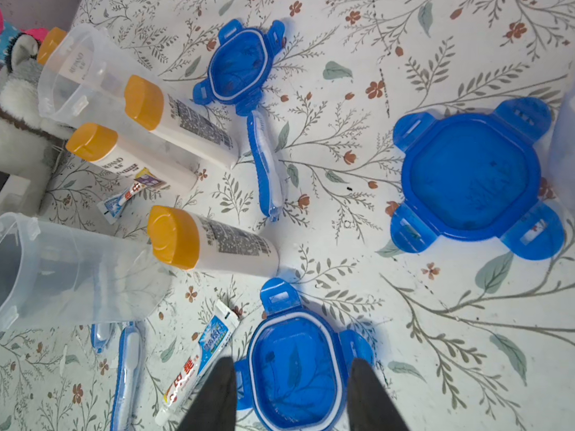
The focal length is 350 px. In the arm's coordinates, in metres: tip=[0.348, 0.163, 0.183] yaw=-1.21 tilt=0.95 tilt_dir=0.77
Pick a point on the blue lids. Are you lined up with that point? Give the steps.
Blue lids: pixel (471, 173)
Where the gripper would land if it went straight down: (415, 351)
Gap right in the picture ~ 0.052 m
Gap up in the picture ~ 0.110 m
Picture right, in the arm's axes = (cos(yaw), sin(yaw)) = (cos(-1.21), sin(-1.21)) = (0.353, -0.936)
Picture up, in the arm's axes = (-sin(yaw), cos(yaw)) = (0.936, 0.353)
Move = gap right * picture right + gap up * picture up = 0.052 * (0.353, -0.936) + 0.110 * (0.936, 0.353) = (0.121, -0.010) m
New position = tip + move = (0.348, 0.163) + (0.121, -0.010) = (0.469, 0.153) m
Length of the move = sqrt(0.121**2 + (-0.010)**2) = 0.121 m
Lined up (within 0.02 m)? 0.121 >= 0.02, so no
